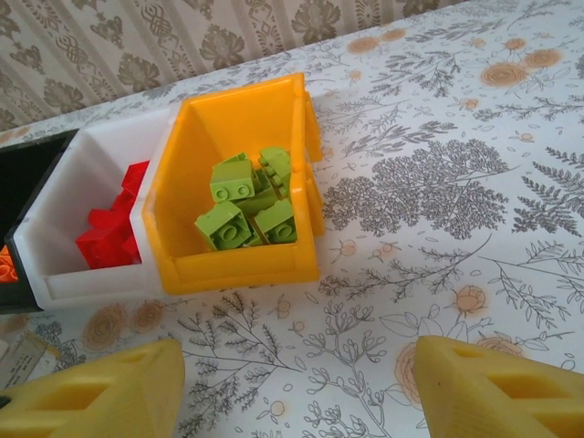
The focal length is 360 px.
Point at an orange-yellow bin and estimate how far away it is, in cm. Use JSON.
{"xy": [248, 119], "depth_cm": 34.0}
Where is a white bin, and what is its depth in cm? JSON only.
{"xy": [84, 182], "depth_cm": 34.8}
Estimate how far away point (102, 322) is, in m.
0.31
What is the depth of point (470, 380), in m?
0.07
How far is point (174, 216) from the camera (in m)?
0.28
